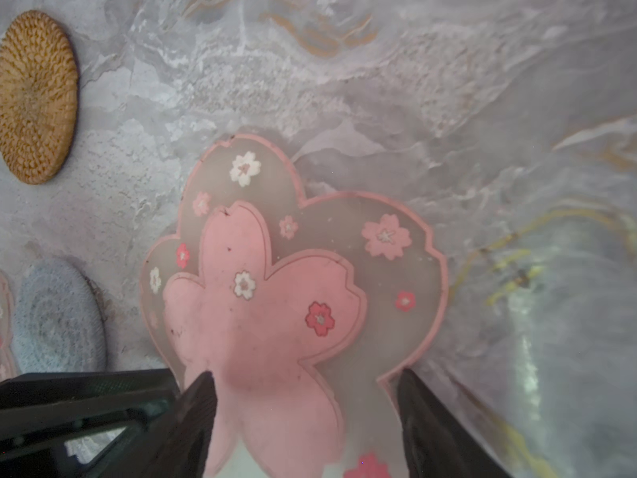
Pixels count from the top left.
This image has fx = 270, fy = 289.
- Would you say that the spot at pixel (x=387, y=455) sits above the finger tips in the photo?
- No.
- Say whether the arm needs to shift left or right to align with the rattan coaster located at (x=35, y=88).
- Going by the photo, left.
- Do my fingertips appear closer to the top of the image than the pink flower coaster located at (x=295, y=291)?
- No.
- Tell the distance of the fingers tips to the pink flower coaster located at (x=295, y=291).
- 3.2 centimeters in a straight line.
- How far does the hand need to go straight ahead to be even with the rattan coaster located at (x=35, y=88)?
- Around 14.4 centimeters forward.
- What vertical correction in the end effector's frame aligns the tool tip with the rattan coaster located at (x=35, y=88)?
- Shift 8.8 centimeters up.
